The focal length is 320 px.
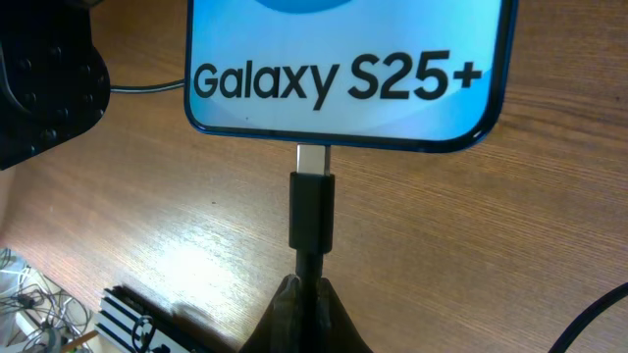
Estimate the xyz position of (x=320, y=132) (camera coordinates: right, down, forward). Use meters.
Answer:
(0.002, -0.009, 0.070)

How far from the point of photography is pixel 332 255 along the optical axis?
32.8 centimetres

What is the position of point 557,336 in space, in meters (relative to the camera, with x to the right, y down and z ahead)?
(0.193, 0.126, 0.247)

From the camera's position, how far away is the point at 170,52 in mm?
452

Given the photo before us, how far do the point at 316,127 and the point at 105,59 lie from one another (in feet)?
1.922

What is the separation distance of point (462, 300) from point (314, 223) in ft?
0.810

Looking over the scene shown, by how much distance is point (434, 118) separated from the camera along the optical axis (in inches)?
2.32

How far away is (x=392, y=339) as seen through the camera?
0.977 ft

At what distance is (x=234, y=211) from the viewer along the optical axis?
1.258 ft

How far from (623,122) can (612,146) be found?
20 millimetres

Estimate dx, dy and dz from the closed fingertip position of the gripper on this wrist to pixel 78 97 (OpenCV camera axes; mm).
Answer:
(-116, -74, 63)

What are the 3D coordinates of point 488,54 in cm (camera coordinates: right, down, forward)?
(3.1, -2.1, 5.5)

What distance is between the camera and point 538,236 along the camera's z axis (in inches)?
10.10

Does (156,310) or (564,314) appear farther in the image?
(156,310)

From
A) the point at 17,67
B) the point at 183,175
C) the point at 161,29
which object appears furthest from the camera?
the point at 161,29

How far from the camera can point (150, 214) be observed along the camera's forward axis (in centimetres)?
44.2

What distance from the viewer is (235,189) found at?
1.262 feet

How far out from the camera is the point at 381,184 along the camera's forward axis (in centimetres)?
31.3

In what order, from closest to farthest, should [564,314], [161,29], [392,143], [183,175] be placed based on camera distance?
1. [392,143]
2. [564,314]
3. [183,175]
4. [161,29]

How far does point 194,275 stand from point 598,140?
0.430m

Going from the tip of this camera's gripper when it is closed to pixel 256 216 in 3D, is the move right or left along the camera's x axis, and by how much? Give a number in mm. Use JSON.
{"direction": "left", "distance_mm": 63}

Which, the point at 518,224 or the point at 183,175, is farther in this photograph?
the point at 183,175

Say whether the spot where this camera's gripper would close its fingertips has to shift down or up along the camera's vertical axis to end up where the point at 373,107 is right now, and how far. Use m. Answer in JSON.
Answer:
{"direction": "up", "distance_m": 0.049}

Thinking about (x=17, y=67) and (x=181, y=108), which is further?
(x=181, y=108)

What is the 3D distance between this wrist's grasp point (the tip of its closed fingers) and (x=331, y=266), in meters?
0.241

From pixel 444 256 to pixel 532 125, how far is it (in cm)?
13.4

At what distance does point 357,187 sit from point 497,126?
0.446 ft
